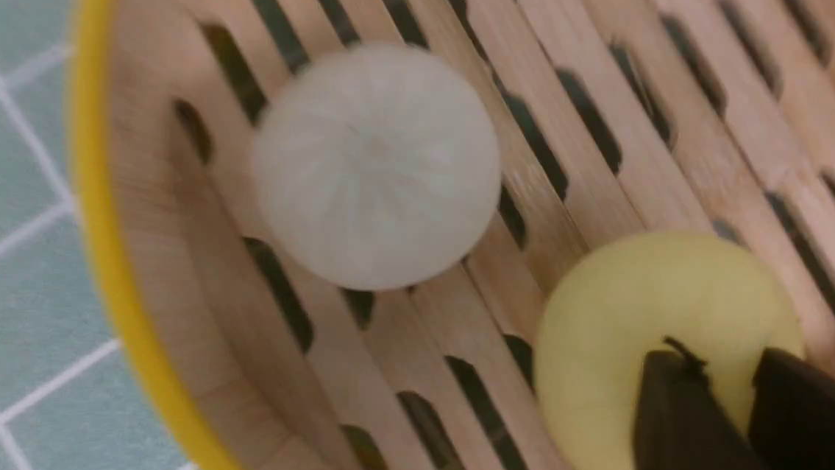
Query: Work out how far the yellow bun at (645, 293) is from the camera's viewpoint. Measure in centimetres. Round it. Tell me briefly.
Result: The camera sees the yellow bun at (645, 293) at a depth of 12 centimetres.
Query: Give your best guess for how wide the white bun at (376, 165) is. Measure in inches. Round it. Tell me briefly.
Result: The white bun at (376, 165) is roughly 2 inches across.
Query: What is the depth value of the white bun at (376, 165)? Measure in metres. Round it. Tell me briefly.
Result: In camera coordinates, the white bun at (376, 165) has a depth of 0.13 metres.
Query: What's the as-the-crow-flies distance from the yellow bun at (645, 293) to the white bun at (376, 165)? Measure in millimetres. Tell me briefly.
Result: distance from the yellow bun at (645, 293) to the white bun at (376, 165) is roughly 56 millimetres
